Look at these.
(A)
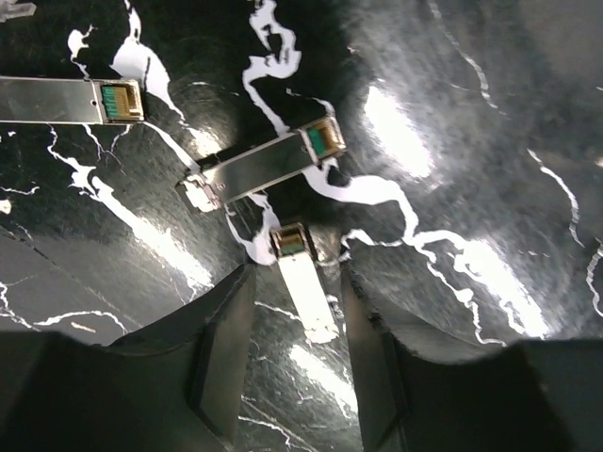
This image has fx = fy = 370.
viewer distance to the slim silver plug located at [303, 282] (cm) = 15.1
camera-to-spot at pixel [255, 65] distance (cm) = 11.6
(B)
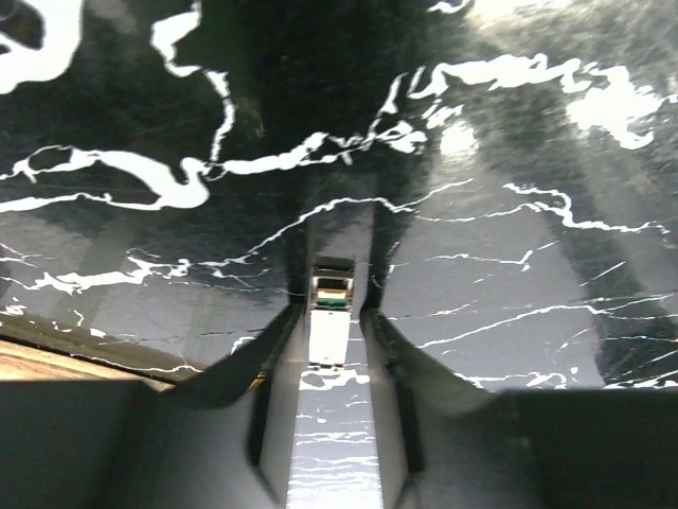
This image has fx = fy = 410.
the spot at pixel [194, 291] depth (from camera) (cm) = 14.3
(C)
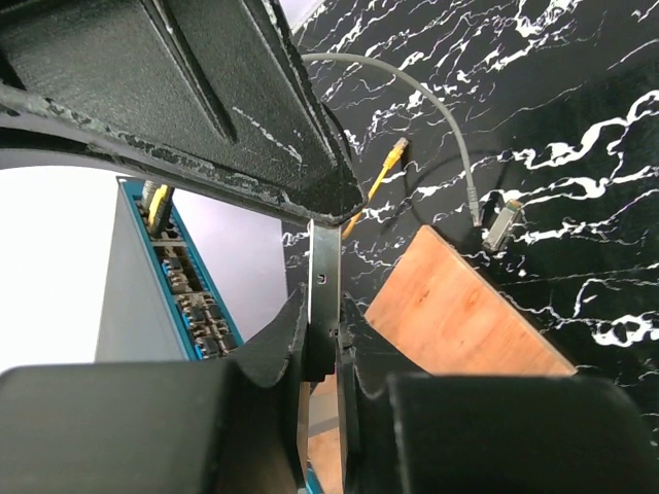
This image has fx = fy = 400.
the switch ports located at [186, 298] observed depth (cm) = 28.7
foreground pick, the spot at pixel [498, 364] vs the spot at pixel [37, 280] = spot at pixel [498, 364]
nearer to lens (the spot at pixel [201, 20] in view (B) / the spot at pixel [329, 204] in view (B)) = spot at pixel [201, 20] in view (B)
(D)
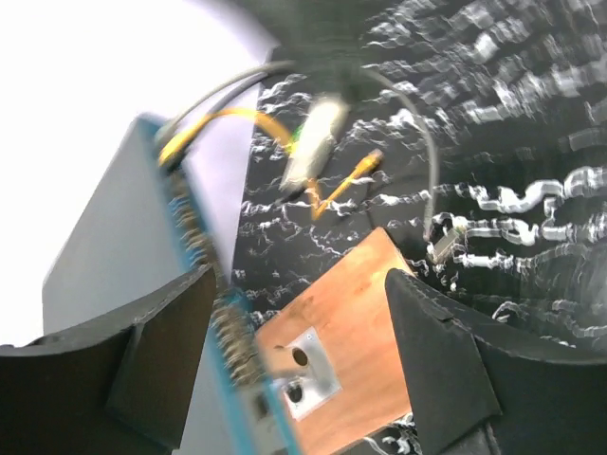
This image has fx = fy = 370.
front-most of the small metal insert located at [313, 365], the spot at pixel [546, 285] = spot at pixel [546, 285]
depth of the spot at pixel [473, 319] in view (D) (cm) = 9.3
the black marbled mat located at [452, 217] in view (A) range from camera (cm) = 14.5
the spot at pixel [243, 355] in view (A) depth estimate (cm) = 12.7
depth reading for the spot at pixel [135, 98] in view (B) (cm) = 8.5
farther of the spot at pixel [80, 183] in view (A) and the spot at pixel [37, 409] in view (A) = spot at pixel [80, 183] in view (A)
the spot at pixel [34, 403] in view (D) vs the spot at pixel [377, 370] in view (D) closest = spot at pixel [34, 403] in view (D)
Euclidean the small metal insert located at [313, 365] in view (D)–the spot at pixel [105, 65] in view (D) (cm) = 56.7
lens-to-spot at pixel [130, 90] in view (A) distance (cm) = 11.7
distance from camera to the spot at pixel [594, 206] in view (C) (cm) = 35.7
